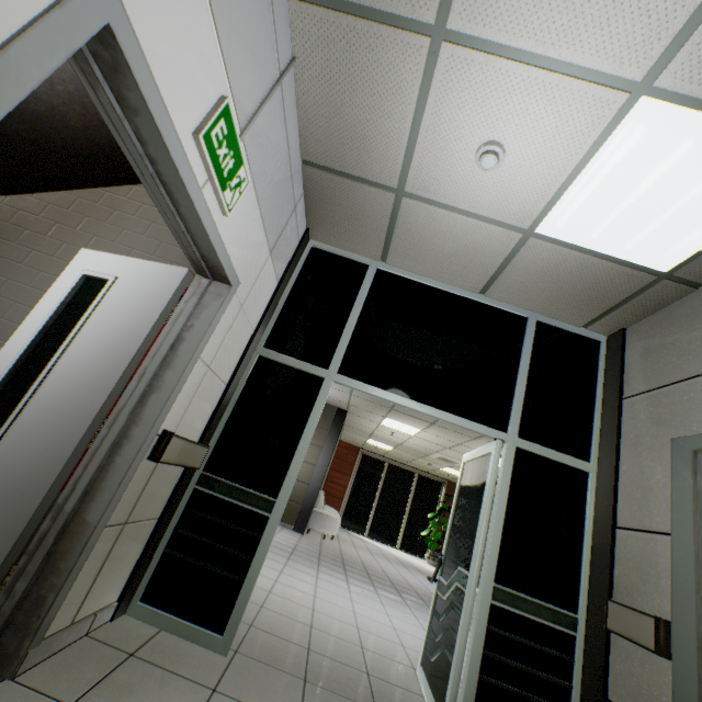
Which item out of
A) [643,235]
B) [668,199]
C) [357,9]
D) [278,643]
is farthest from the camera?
[278,643]

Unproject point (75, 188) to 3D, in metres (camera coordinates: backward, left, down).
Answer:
(-3.45, 2.71, -1.60)

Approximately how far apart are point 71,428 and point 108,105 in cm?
154

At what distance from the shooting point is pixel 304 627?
3.18 m

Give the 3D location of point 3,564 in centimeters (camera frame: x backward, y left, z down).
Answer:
(-160, 158, 97)

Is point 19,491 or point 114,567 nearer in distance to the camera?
point 19,491

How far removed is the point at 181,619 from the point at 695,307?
415cm

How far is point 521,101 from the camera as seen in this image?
1.87 m

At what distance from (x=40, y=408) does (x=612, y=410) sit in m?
4.02

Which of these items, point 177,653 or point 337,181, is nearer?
point 177,653

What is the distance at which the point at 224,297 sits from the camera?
223cm

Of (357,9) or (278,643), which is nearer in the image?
(357,9)

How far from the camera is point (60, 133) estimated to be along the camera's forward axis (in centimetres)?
296

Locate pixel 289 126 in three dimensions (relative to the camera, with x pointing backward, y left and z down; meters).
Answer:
(-2.31, 0.41, -1.48)

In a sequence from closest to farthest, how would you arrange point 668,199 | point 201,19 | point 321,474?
point 201,19 → point 668,199 → point 321,474

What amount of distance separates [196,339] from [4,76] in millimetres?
1433

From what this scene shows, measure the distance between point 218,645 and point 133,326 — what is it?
2125 millimetres

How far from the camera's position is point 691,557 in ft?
6.33

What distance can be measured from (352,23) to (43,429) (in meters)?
2.68

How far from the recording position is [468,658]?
236 centimetres

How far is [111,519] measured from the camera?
1.86 meters

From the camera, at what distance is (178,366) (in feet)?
6.72

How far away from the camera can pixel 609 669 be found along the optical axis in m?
2.21
